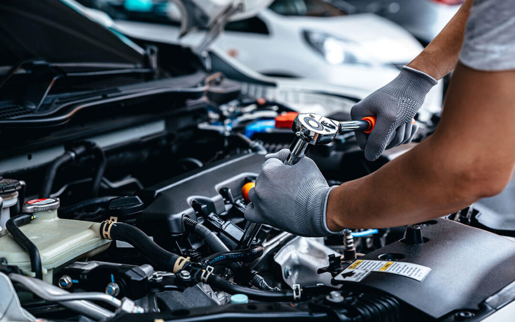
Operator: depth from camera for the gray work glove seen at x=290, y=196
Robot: Roughly 46.9 in
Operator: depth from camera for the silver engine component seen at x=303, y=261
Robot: Roughly 57.5 in
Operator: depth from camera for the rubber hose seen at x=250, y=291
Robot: Roughly 46.4 in
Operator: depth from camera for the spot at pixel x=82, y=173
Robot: Roughly 64.7 in
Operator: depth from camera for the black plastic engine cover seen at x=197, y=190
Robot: Roughly 55.0 in
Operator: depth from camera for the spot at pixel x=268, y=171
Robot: Roughly 48.4 in
